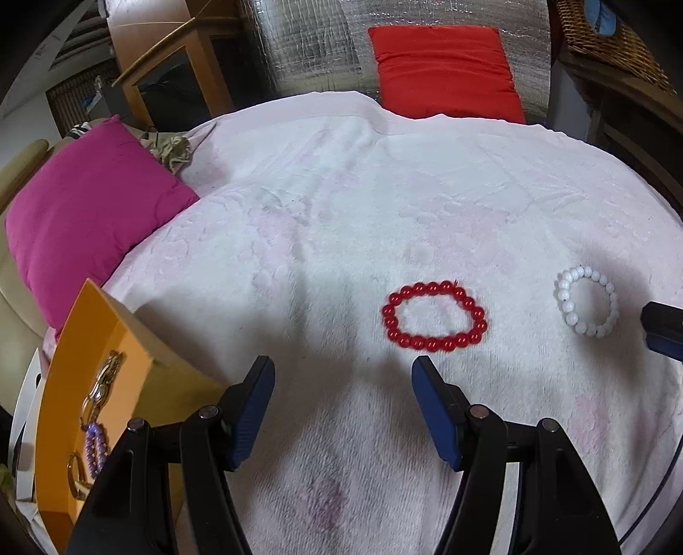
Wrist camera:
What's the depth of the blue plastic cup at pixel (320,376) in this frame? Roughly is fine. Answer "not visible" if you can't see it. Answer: not visible
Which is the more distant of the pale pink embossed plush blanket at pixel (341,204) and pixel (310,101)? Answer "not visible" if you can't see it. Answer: The more distant is pixel (310,101).
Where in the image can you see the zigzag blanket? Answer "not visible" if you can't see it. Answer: not visible
